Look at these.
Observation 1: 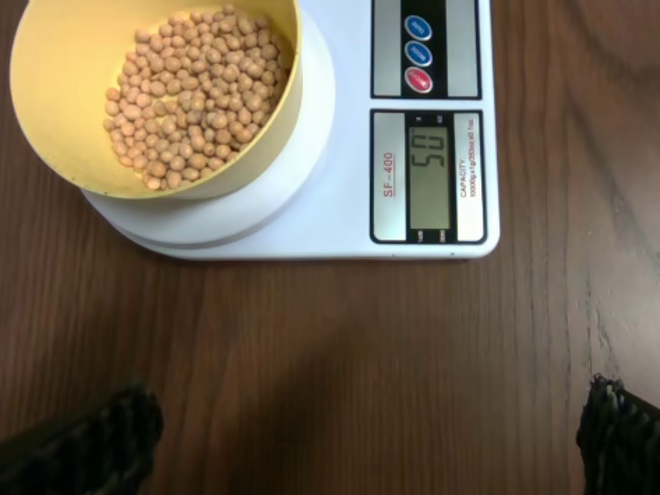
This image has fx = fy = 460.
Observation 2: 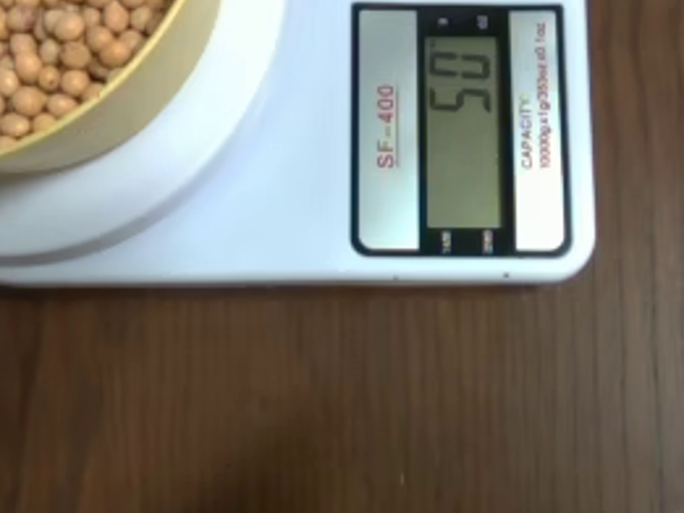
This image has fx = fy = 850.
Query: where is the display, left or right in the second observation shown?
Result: right
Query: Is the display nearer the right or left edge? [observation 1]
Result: right
